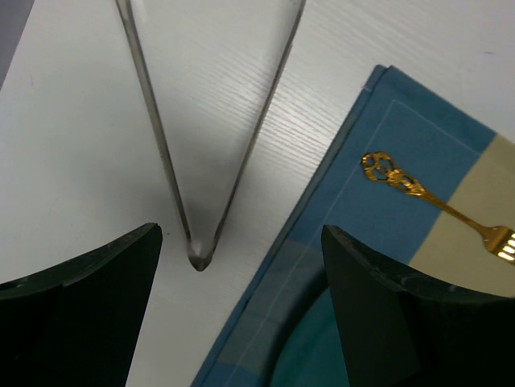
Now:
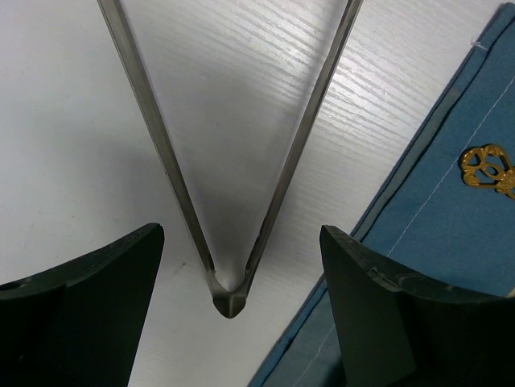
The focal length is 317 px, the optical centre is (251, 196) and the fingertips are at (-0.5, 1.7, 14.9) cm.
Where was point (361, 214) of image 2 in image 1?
[298, 198]
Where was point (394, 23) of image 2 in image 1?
[313, 72]
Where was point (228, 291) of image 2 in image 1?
[199, 256]
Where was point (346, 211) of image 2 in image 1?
[287, 196]
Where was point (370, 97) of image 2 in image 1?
[300, 117]
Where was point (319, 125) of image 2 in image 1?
[267, 134]
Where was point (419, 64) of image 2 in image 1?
[330, 97]
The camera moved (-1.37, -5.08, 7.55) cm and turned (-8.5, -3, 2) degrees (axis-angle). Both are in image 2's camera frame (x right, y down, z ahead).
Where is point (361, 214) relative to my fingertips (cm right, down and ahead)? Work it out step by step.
Same point in image 1: (298, 198)
Lens distortion: small
Without the rotation = (298, 198) rotated by (8.5, 3, -2) degrees = (315, 148)
Shift in y = 148 - 214 = -66 px
Pixels from centre = 148 - 196 = -48 px
Depth = (focal length × move down - pixels from centre × move ahead) / shift = (317 × (-5.08) - (-48) × 7.55) / (-66) = (-1610.36 - (-362.4)) / (-66) = -1247.96 / (-66) = 18.9 cm
Right of the camera = (x - centre x) × depth / focal length = (361 - 251) × 18.9 / 317 = 6.6 cm
Down from the camera = (y - centre y) × depth / focal length = (214 - 196) × 18.9 / 317 = 1.1 cm
From the fingertips = (right, down, depth) - fingertips = (6.6, 1.1, 18.9) - (-0.5, 1.7, 14.9) = (7.1, -0.6, 4.0) cm
Would the fingertips close on that exact spot? no
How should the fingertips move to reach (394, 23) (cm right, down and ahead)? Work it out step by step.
Same point in image 1: (313, 72)
Lens distortion: small
Without the rotation = (313, 72) rotated by (8.5, 3, -2) degrees = (330, 9)
Shift in x = 330 - 394 = -64 px
Pixels from centre = 330 - 251 = 79 px
Depth = (focal length × move right - pixels from centre × move ahead) / shift = (317 × (-1.37) - 79 × 7.55) / (-64) = (-434.29 - 596.45) / (-64) = -1030.74 / (-64) = 16.1 cm
Right of the camera ≈ 7.4 cm
Down from the camera ≈ -8.9 cm
From the fingertips = (right, down, depth) - fingertips = (7.4, -8.9, 16.1) - (-0.5, 1.7, 14.9) = (7.9, -10.6, 1.2) cm
Would the fingertips close on that exact spot? no
